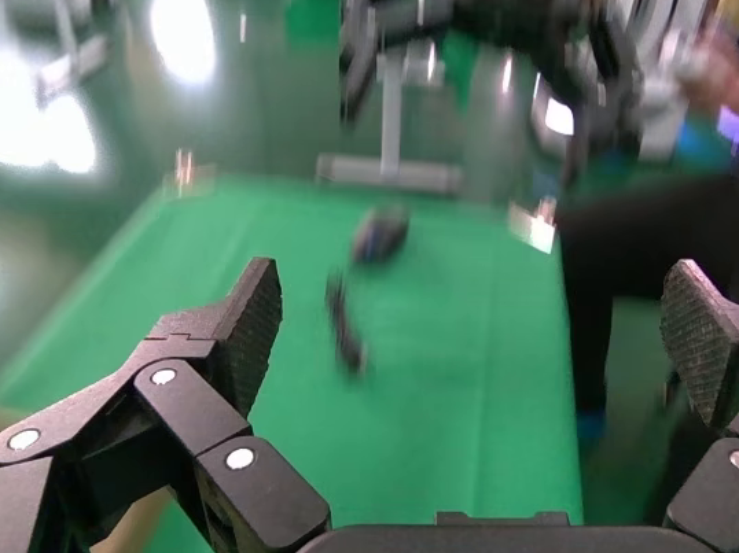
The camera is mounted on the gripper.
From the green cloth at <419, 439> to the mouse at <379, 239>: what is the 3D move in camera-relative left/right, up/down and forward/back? 2.1 in to the left, then 7.4 in up, then 6.9 in forward.
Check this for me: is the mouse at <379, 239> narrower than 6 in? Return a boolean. True
